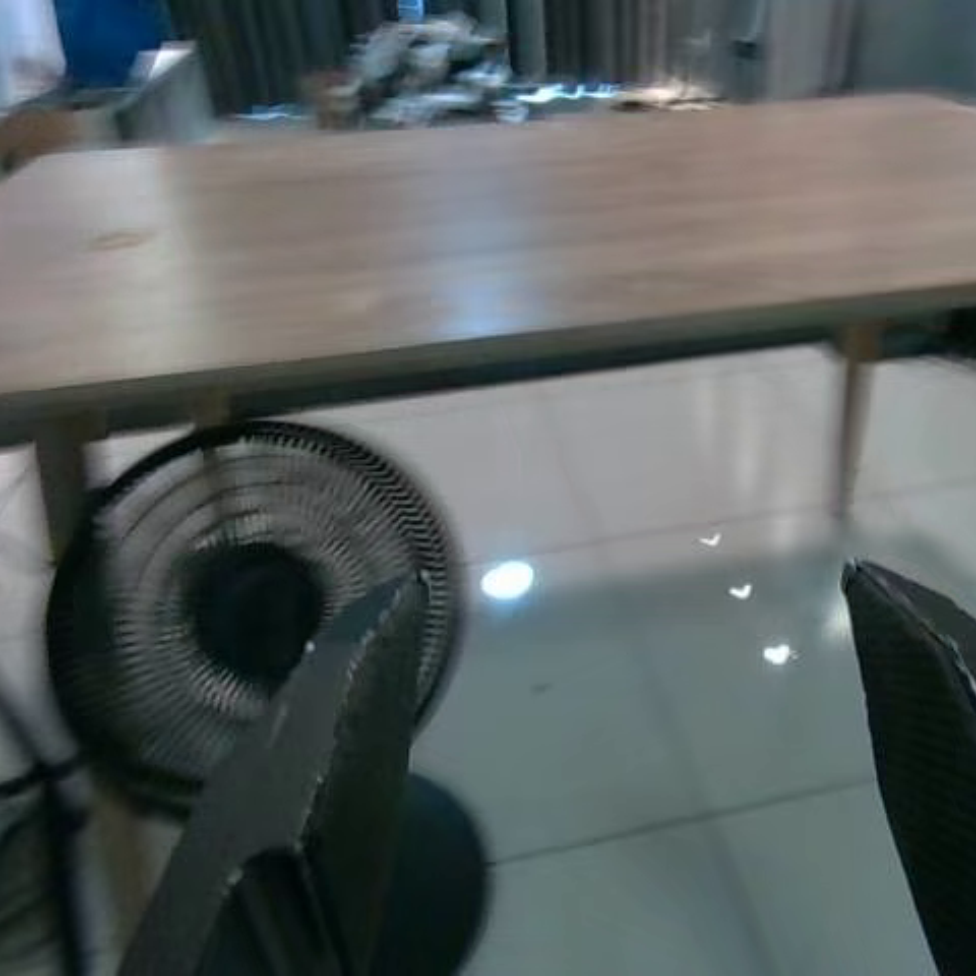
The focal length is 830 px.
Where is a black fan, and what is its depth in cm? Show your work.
Pixel: (210, 560)
Endpoints: (52, 675), (441, 525)
Size in pixels = √((441 − 52)² + (675 − 525)²) = 417 px
Real size ≈ 27.3 cm
Distance from the camera = focal length × real size / size in pixels = 830 × 27.3 / 417 = 54.3 cm
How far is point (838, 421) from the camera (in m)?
1.21
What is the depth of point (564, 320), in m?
0.44
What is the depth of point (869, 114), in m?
0.87
